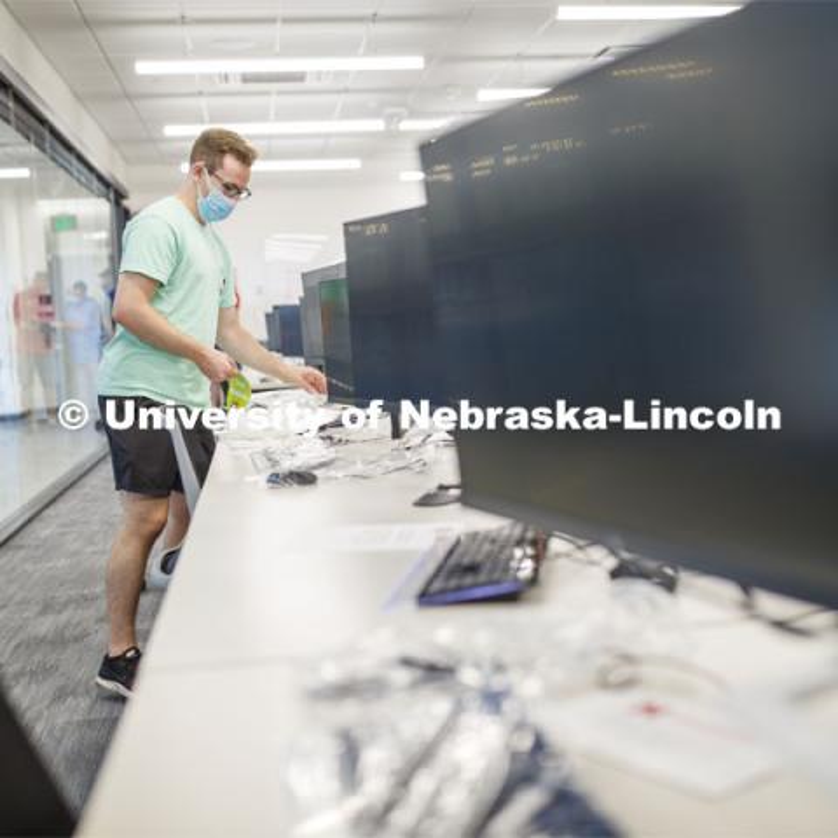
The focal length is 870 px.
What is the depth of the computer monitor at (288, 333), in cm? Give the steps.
Endpoints: (286, 304), (290, 356)
Real size ≈ 30.6 cm
Apparent size = sqrt((290 - 286)^2 + (356 - 304)^2) = 52 px
Depth = focal length * real size / apparent size = 870 * 30.6 / 52 = 512.0 cm
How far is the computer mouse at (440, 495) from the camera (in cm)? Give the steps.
Endpoints: (413, 501), (460, 497)
Real size ≈ 8.2 cm
Apparent size = sqrt((460 - 413)^2 + (501 - 497)^2) = 47 px
Depth = focal length * real size / apparent size = 870 * 8.2 / 47 = 151.8 cm
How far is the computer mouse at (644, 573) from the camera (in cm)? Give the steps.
Endpoints: (613, 565), (678, 581)
Real size ≈ 7.8 cm
Apparent size = sqrt((678 - 613)^2 + (581 - 565)^2) = 67 px
Depth = focal length * real size / apparent size = 870 * 7.8 / 67 = 101.3 cm
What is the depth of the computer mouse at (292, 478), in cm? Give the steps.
Endpoints: (266, 478), (317, 478)
Real size ≈ 10.3 cm
Apparent size = 317 - 266 = 51 px
Depth = focal length * real size / apparent size = 870 * 10.3 / 51 = 175.7 cm
